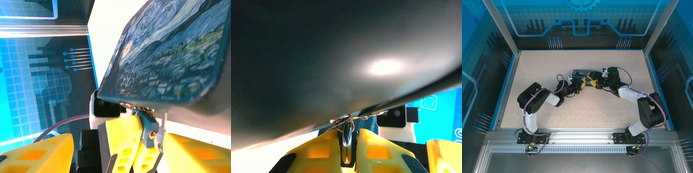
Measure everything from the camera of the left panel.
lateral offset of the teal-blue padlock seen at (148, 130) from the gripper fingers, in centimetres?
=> 2.5 cm to the right.
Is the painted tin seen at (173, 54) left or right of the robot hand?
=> Right.
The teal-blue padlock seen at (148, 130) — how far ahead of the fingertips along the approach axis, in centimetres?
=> ~2.0 cm.
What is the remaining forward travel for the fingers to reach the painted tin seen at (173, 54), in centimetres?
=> ~0.9 cm.
